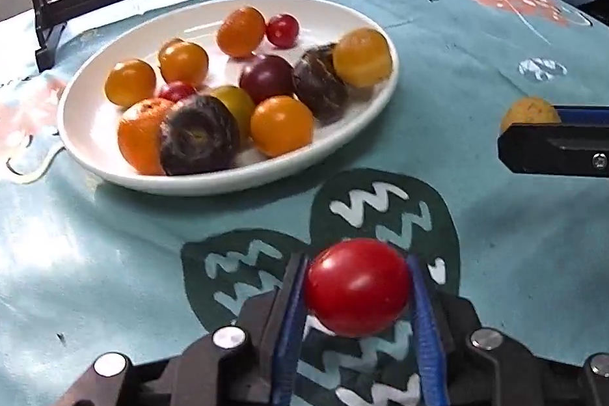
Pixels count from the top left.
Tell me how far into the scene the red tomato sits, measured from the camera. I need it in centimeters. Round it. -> 10 cm
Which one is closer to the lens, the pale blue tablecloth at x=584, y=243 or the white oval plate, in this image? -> the pale blue tablecloth
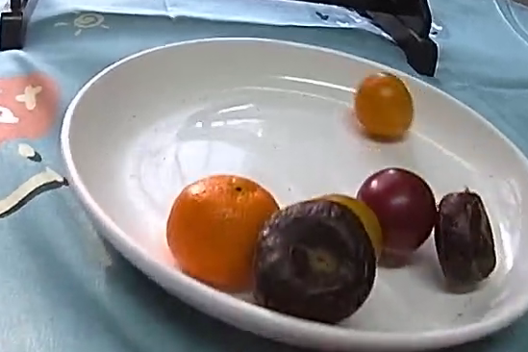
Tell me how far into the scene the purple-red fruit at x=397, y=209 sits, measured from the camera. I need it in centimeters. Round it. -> 25 cm
